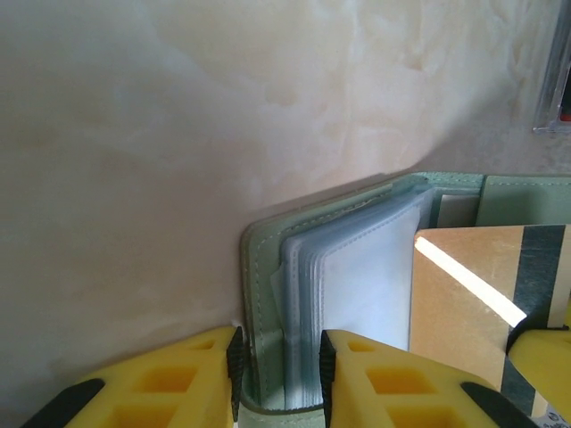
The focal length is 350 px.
From the camera's point of view, is the surface at [354, 47] or the brownish credit card at [464, 304] farther away?

That would be the brownish credit card at [464, 304].

From the camera's point of view, which is nearer: the surface at [297, 223] or the surface at [69, 42]?

It's the surface at [69, 42].

depth of the card holder at [366, 259]
Give it in mm.

Maybe 105 mm.

